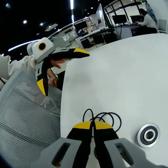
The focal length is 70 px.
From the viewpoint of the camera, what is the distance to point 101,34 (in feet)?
8.771

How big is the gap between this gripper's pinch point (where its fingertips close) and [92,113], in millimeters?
27

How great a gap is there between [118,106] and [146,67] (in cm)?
15.8

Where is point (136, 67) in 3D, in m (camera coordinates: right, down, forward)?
(0.158, -0.051, 0.183)

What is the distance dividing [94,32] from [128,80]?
0.546 metres

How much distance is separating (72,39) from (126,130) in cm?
514.2

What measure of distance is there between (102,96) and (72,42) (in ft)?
16.481

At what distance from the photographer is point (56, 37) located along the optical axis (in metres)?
4.182

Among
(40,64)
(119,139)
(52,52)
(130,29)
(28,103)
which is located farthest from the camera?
(130,29)

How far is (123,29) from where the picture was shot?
1418mm

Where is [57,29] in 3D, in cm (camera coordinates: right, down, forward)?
(-193.7, -373.0, 385.4)

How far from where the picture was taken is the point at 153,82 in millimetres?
122

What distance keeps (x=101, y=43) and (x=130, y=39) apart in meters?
3.015

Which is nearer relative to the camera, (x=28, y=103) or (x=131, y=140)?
(x=131, y=140)

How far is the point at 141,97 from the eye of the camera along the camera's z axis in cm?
12.0

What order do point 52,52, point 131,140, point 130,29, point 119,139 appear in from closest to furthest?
point 119,139
point 131,140
point 52,52
point 130,29

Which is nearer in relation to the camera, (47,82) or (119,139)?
(119,139)

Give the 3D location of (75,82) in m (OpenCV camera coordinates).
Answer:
(-0.030, -0.005, 0.269)

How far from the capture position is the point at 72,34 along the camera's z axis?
3985 millimetres

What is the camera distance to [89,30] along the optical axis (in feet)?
11.076

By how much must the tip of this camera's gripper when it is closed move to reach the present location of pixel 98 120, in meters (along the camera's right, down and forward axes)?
(0.013, 0.007, 0.011)

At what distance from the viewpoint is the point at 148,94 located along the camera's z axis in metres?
0.113

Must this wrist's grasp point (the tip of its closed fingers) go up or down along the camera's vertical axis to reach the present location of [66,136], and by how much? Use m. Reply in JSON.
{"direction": "down", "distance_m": 0.052}

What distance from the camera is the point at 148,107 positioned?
0.314 ft

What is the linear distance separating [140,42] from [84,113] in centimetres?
48.4

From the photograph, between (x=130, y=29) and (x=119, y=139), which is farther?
(x=130, y=29)

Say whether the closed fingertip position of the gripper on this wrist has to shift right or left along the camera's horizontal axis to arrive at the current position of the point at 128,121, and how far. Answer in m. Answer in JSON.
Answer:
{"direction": "right", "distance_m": 0.063}
